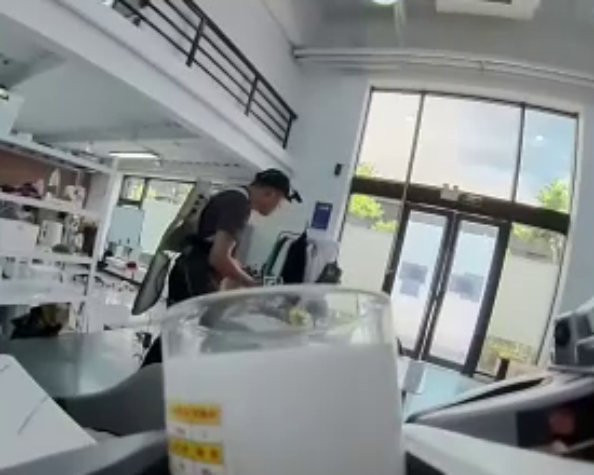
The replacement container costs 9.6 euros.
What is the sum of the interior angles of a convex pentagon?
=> 540 degrees
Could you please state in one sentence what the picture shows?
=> The picture shows a transparent container with yellow labels in the foreground, while a person wearing a dark cap and dark clothing stands in a bright, high-ceilinged room with tall glass doors and shelves.
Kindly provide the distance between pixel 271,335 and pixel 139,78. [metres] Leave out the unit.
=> 3.40
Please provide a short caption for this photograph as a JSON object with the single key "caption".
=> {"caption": "A person in a dark cap working in a bright room, seen from behind a clear container"}
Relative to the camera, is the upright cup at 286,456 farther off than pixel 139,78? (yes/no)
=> no
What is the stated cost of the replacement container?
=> 9.6 euros
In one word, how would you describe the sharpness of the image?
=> Blurry
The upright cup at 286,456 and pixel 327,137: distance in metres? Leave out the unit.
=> 5.44
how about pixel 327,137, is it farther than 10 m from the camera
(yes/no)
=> no
